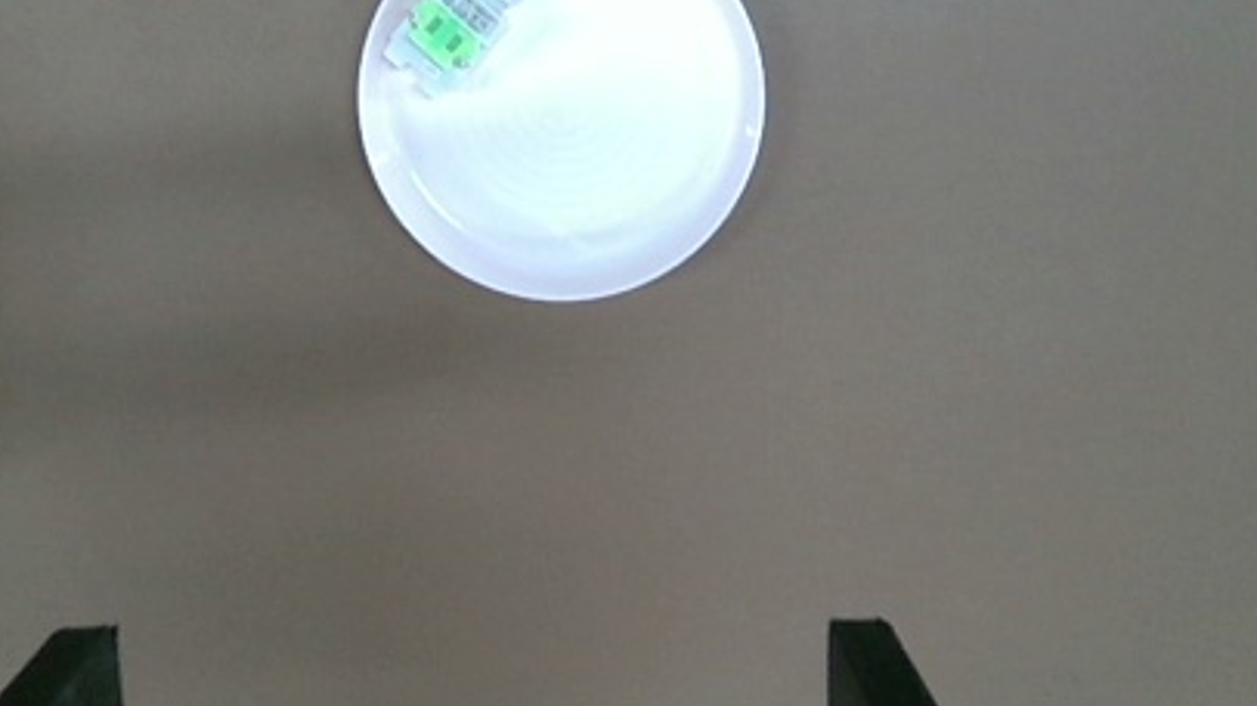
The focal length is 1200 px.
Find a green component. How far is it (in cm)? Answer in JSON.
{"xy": [475, 4], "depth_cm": 52.5}
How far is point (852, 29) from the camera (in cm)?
55.1
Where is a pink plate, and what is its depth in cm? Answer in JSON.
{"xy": [608, 190], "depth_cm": 56.6}
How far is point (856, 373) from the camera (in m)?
0.579
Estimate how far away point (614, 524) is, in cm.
59.7
